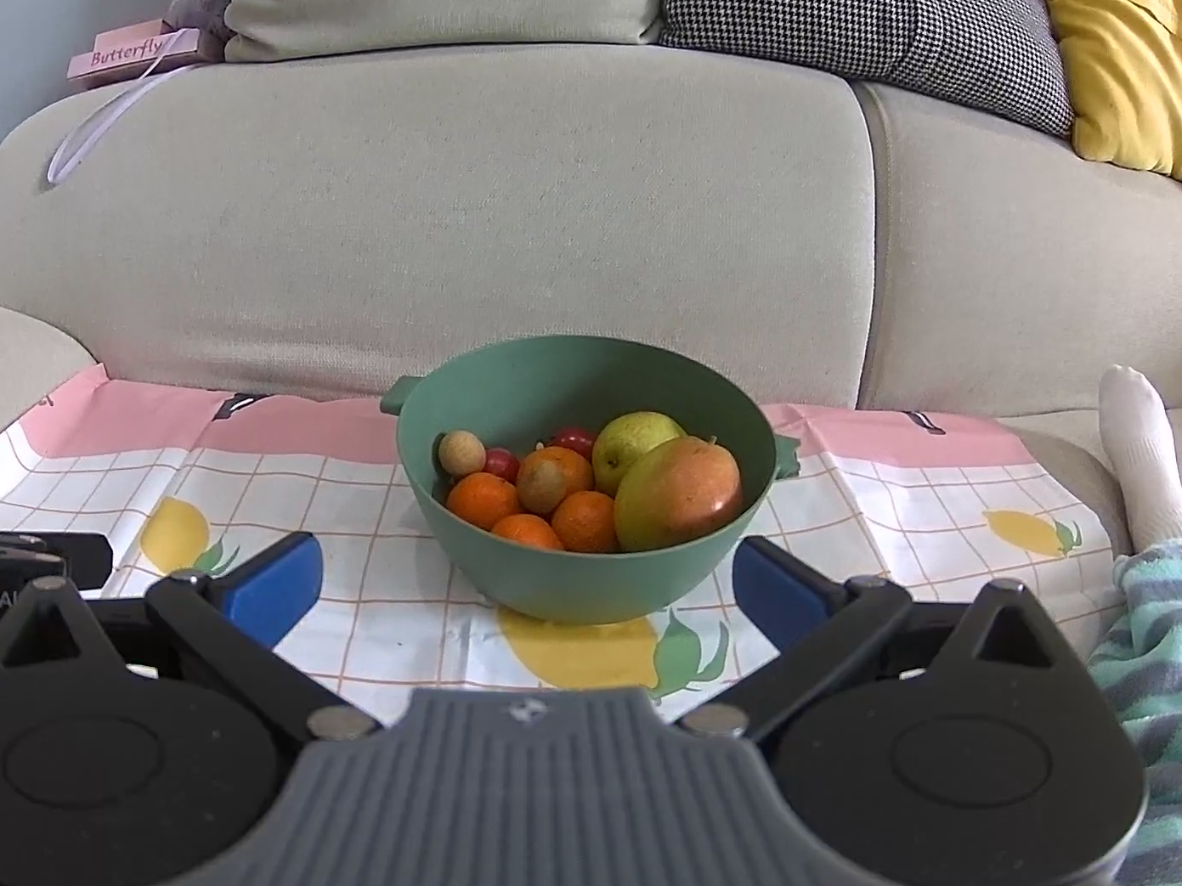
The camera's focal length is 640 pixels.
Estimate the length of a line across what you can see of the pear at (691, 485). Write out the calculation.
Real size ~ 6.3 cm
Endpoints: (614, 509), (739, 472)
Apparent size = sqrt((739 - 614)**2 + (509 - 472)**2) = 130 px
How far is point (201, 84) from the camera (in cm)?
49.7
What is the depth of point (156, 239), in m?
0.50
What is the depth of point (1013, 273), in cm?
48.3
